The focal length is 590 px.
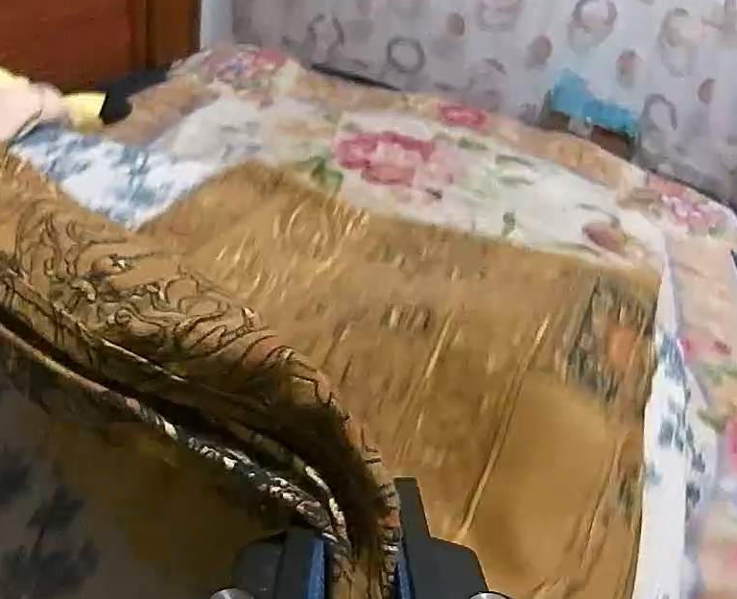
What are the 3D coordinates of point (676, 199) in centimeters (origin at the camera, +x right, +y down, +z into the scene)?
(69.9, -23.7, 121.4)

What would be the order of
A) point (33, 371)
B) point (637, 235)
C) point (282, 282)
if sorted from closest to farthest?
point (33, 371)
point (282, 282)
point (637, 235)

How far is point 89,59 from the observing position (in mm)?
1192

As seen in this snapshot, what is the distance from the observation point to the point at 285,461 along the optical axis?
0.345ft

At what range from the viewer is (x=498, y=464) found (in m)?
0.20

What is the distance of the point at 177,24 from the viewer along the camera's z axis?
2057 millimetres

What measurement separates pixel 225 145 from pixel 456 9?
1.20m

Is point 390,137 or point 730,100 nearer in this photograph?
point 390,137

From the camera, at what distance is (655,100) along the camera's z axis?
5.720 feet

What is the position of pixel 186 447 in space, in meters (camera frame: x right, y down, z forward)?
(-0.035, 0.028, 0.108)

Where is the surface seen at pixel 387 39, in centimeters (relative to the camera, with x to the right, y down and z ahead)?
(7.2, -95.0, 202.8)

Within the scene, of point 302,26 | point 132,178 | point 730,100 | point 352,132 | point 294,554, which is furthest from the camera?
point 302,26

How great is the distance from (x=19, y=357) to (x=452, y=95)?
2113mm

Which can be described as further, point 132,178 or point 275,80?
point 275,80

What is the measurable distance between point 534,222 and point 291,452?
97.5cm

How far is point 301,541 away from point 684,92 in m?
2.05

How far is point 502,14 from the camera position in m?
1.83

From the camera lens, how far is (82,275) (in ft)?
0.40

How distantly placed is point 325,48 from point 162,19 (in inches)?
33.26

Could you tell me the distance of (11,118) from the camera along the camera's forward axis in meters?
0.44

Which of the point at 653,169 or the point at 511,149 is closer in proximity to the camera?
the point at 511,149

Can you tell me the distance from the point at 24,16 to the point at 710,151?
6.542ft

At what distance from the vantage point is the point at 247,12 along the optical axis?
2.16m
